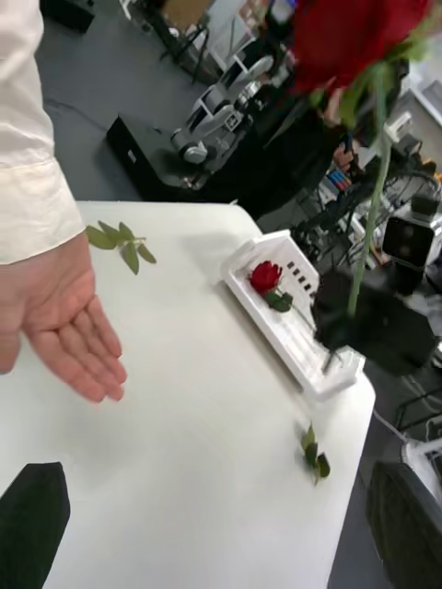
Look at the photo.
Question: Find the difference in distance from the camera, the spot at (x=245, y=354) versus the spot at (x=423, y=282). [cm] Roughly is fine. Reply in plain English.
Answer: Roughly 39 cm farther from the camera.

Question: Please estimate how far the spot at (x=402, y=384) lies from the spot at (x=423, y=282). [cm] Roughly is fine. Reply in plain English.
Answer: They're about 387 cm apart.

Question: Report the depth value at the spot at (x=75, y=305). [cm] Roughly is fine. Reply in plain English.
Answer: Approximately 29 cm.

Question: is the camera less than 200 cm away from the spot at (x=173, y=31)
(yes/no)
Answer: No.

Question: What's the as-the-crow-flies distance from the spot at (x=84, y=352) to the spot at (x=173, y=31)? [cm] Roughly is fine. Reply in plain English.
Answer: 611 cm or so.

Question: Who's closer to the camera, the spot at (x=402, y=384) or the spot at (x=84, y=352)? Reply in plain English.
Answer: The spot at (x=84, y=352), it seems.

Question: How far is the spot at (x=110, y=310) from me, looking through this camera? [cm] Roughly is fine. Reply in plain English.
Answer: I'd say 54 cm.

Question: Quick check: how far is the spot at (x=75, y=305) from the spot at (x=245, y=354)? [cm] Roughly is fine. Reply in plain English.
Answer: About 47 cm.

